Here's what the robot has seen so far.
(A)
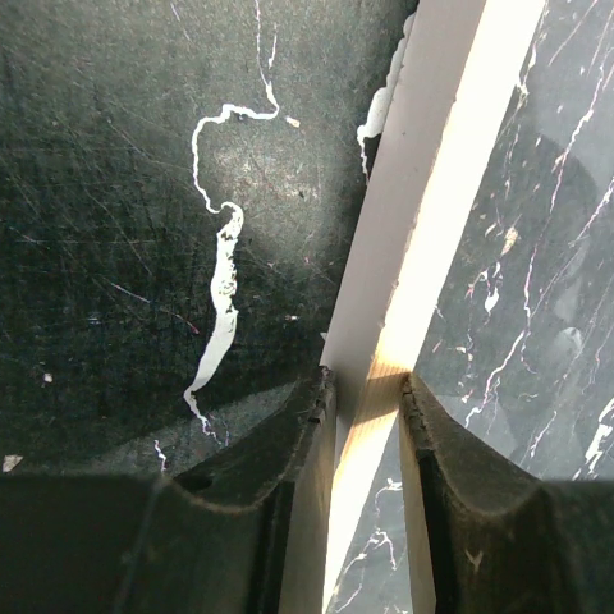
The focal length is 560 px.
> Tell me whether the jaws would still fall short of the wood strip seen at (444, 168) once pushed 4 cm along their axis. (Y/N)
N.
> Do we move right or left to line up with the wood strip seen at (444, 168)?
For the wood strip seen at (444, 168), it's right.
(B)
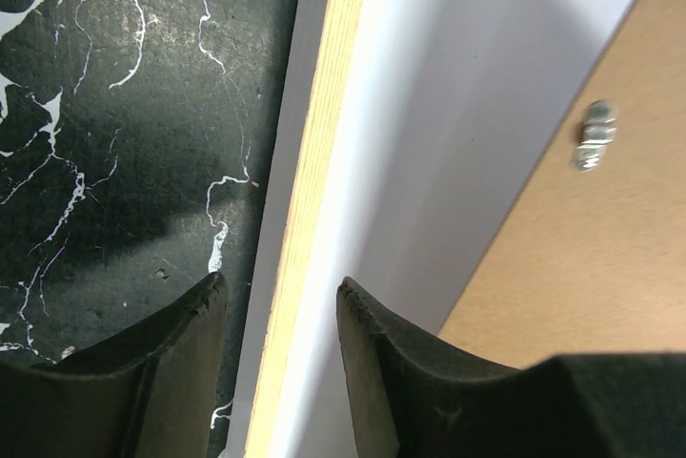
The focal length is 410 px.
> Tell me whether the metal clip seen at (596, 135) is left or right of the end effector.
Confirmed: right.
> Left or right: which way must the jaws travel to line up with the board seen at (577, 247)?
I'm going with right.
